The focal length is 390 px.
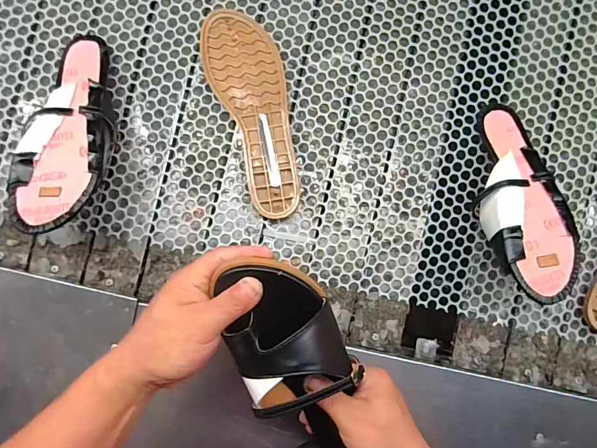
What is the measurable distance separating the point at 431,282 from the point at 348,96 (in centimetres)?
25.7

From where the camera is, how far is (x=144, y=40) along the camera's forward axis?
0.50 m

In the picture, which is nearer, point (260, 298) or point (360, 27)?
point (260, 298)

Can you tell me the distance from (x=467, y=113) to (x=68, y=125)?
0.47 m

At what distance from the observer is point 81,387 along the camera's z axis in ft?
0.95

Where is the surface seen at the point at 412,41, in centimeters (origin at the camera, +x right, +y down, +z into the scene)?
(14.6, -23.2, 49.0)

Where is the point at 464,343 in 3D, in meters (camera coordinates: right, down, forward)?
(0.209, 0.150, 0.465)

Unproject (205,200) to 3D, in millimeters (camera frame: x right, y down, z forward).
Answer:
(-113, -28, 487)

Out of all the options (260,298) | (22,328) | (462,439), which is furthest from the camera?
(22,328)

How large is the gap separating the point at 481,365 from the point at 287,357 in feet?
0.97

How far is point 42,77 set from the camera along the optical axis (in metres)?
0.50

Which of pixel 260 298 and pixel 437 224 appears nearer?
pixel 260 298

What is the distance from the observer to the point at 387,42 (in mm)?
490

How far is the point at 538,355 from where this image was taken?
462 millimetres

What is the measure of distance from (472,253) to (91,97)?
488 mm

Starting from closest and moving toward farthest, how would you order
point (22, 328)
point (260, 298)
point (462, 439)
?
point (260, 298)
point (462, 439)
point (22, 328)

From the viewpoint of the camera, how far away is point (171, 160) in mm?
490

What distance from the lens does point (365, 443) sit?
33.0 cm

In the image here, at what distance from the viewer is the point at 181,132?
1.616 feet

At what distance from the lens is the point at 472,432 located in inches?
16.68

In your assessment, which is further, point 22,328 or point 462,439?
point 22,328

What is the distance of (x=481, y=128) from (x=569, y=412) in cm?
36.9

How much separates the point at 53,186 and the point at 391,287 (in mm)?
392
